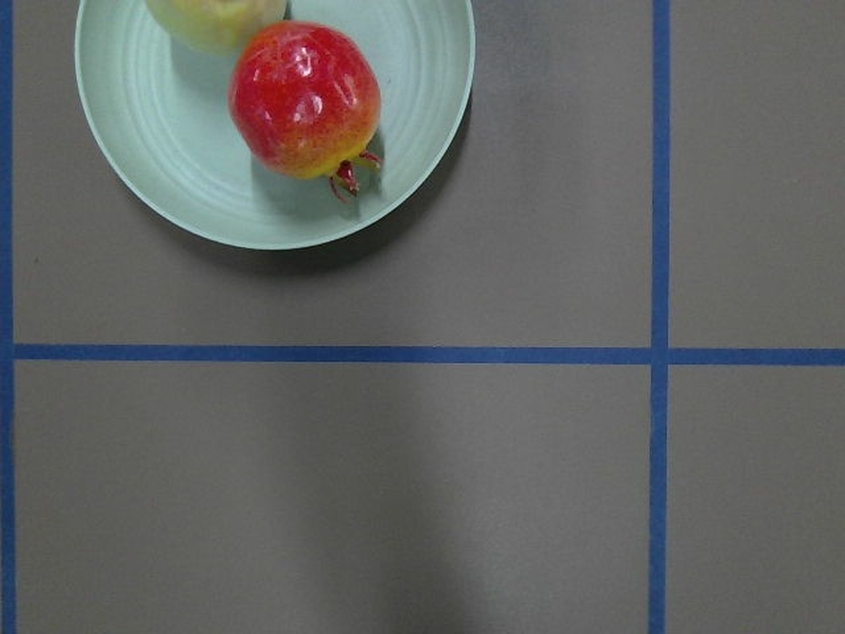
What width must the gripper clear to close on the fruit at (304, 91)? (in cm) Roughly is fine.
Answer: 8 centimeters
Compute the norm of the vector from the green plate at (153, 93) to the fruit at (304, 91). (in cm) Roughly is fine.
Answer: 12 centimeters
